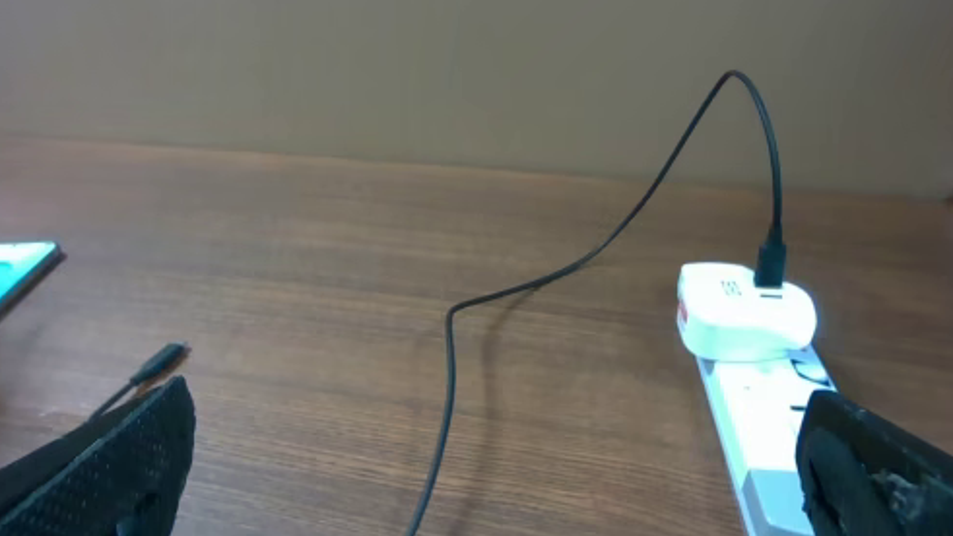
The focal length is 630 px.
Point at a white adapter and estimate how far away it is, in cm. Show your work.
Location: (746, 323)
Edge pixels: (713, 413), (827, 374)
Apparent span = sqrt((827 - 713)^2 + (413 - 374)^2) = 120 px
Actual span ≈ 6.7 cm
Distance from the camera = focal length * actual span / apparent span = 630 * 6.7 / 120 = 35.2 cm
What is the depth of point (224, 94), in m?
0.665
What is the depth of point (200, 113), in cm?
68.0
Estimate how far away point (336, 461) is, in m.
0.312
